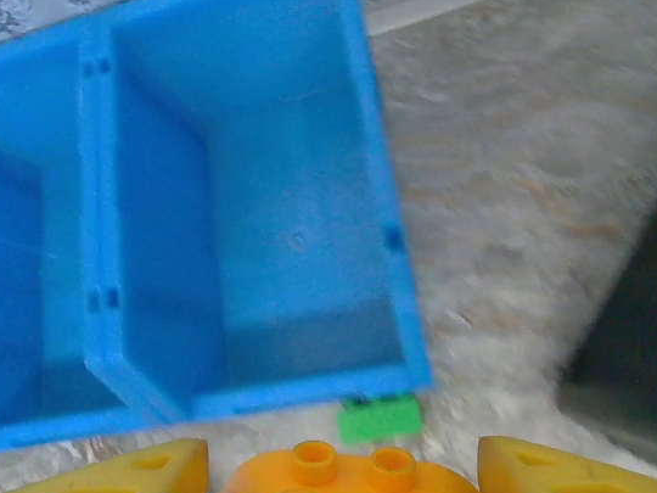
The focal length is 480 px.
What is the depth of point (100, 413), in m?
0.29
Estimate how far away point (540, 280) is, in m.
0.30
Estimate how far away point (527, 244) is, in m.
0.30
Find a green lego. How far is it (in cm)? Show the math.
Position in the image: (394, 416)
Edges: (338, 424), (421, 414)
Span in the image = √((421 − 338)² + (424 − 414)²) = 84 px
Physical span ≈ 4.8 cm
Distance from the camera = focal length × physical span / span in the image = 480 × 4.8 / 84 = 27.4 cm
